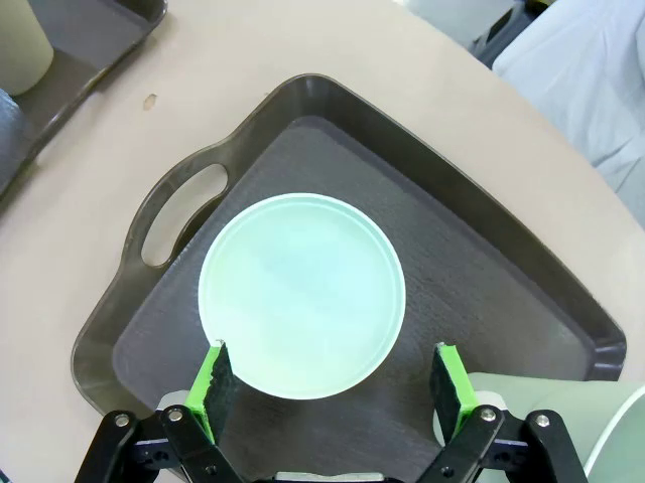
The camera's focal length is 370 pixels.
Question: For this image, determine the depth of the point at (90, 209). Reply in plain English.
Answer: The point at (90, 209) has a depth from the camera of 23.8 cm.

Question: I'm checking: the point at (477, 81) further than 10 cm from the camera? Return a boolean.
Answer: True

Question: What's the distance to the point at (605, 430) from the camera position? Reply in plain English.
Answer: From the viewpoint of this photo, the point at (605, 430) is 9.5 cm away.

